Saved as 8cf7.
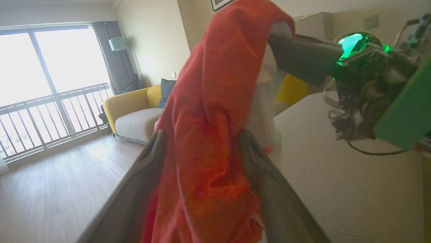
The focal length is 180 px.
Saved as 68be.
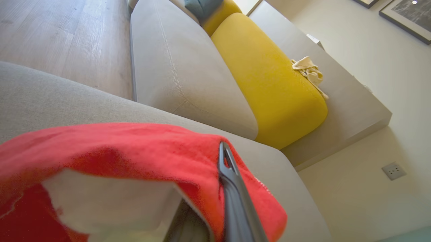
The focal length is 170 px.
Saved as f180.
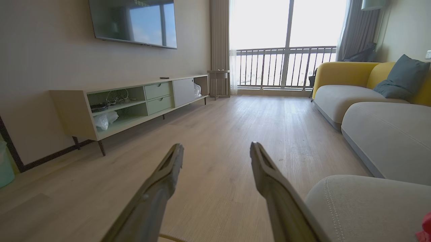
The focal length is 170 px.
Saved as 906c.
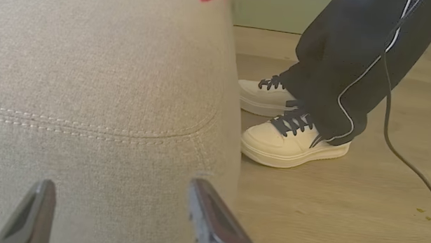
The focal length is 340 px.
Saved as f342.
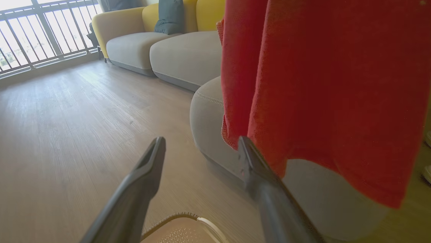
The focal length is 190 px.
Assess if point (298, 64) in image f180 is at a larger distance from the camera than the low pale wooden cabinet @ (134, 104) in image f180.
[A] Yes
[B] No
A
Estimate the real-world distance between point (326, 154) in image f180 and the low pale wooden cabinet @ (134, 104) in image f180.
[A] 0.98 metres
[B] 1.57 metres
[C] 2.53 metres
B
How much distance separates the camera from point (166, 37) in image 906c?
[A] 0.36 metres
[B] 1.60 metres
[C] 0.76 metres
A
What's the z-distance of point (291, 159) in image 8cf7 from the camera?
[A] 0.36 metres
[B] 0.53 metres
B
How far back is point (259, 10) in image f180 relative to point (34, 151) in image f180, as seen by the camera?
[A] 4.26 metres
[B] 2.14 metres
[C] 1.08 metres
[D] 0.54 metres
B
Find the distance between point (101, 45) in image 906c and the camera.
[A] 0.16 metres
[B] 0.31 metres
B
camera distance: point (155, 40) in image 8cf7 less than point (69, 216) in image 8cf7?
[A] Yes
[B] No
B
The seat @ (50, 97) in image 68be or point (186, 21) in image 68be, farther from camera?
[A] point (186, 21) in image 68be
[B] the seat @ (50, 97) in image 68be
A
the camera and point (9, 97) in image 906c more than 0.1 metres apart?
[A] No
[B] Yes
B
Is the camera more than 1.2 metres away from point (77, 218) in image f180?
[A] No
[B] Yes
A
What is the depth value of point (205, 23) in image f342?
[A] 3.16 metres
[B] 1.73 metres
B
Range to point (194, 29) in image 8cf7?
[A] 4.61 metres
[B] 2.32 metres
B
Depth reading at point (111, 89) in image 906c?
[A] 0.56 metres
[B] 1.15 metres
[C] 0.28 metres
C
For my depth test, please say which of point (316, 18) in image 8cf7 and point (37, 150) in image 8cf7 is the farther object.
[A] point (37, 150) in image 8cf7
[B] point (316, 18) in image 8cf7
A
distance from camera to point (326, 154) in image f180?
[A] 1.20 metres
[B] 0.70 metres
A
